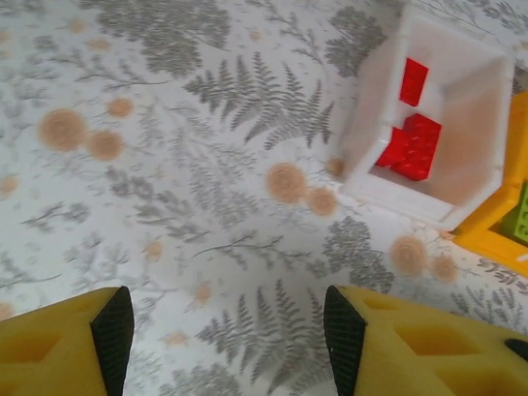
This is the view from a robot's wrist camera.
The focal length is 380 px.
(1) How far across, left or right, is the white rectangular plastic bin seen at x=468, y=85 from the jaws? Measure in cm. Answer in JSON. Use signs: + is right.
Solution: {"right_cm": 26.2}
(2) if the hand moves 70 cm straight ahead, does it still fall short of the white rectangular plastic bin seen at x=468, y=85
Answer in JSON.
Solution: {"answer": false}
